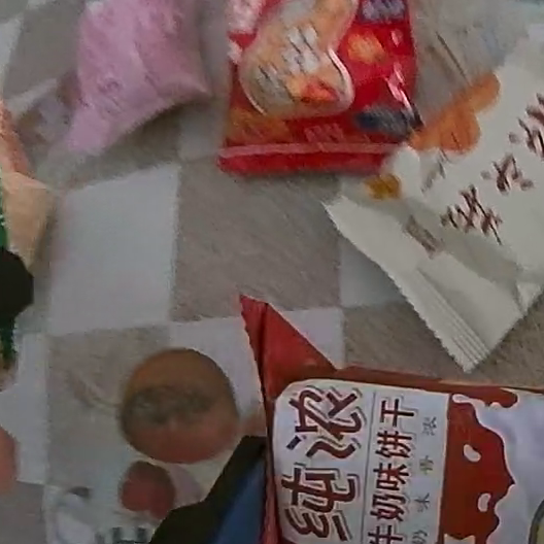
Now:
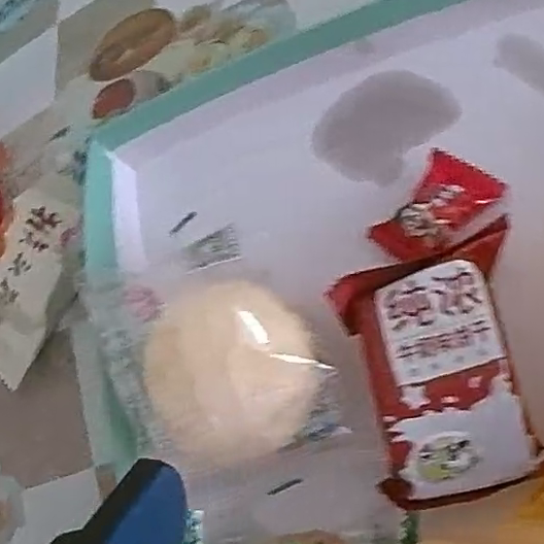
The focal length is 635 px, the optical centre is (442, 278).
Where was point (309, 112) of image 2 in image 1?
out of view
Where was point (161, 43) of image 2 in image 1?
out of view
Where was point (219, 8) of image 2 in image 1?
out of view
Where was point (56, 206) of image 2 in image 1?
out of view
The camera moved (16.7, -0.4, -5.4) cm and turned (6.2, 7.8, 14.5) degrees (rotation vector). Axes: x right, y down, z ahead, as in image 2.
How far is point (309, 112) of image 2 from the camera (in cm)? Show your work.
Match in image 1: out of view, so can't triangulate
Depth ≈ 23.6 cm
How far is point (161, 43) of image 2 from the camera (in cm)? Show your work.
Match in image 1: out of view, so can't triangulate
Depth ≈ 26.6 cm
